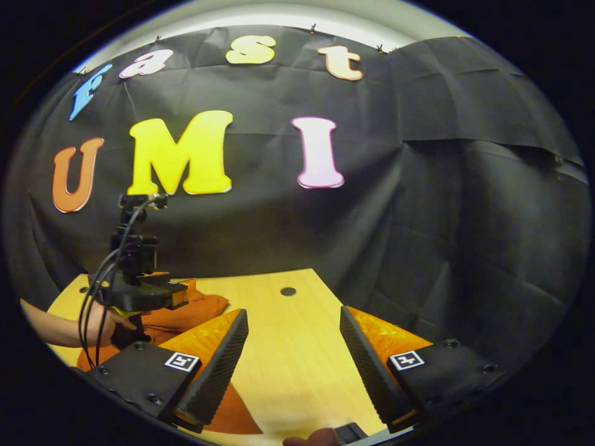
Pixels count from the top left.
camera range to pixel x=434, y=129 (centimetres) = 63
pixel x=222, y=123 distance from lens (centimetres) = 54
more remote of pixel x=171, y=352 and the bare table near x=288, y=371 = bare table near x=288, y=371
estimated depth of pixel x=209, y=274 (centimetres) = 68
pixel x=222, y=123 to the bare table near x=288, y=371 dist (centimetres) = 79
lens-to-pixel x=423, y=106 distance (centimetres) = 64
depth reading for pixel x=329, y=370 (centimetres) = 30
